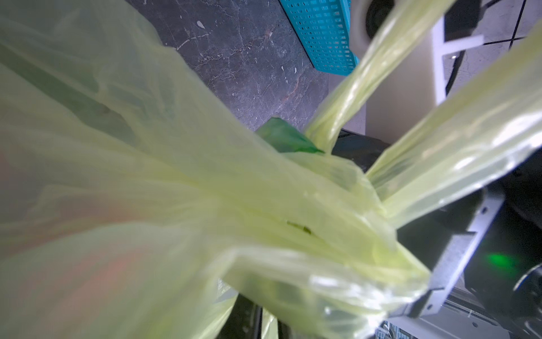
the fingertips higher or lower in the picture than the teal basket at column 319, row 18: lower
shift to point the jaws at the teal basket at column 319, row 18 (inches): right by 3.0, then up by 5.6
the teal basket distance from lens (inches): 11.5
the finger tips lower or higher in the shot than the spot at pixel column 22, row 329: higher
